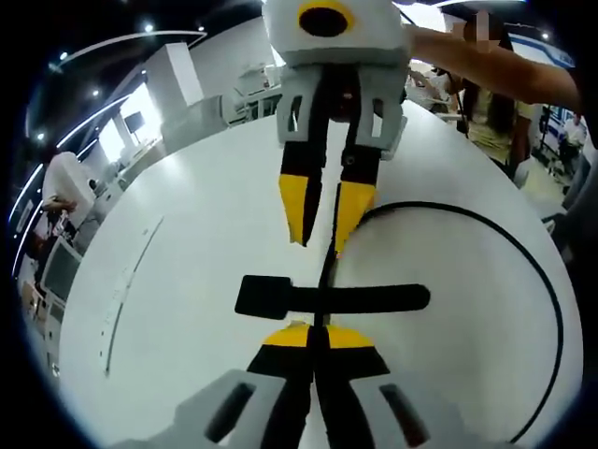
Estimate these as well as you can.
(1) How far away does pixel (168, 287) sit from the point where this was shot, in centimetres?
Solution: 16.8 centimetres
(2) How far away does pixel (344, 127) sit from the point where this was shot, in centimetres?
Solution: 35.0 centimetres
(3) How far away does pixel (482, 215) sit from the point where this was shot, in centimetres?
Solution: 15.2 centimetres
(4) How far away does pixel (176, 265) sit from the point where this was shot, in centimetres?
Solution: 18.8 centimetres
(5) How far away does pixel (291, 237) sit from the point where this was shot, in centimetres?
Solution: 12.7 centimetres
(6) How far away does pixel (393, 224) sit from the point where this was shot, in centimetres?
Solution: 17.0 centimetres
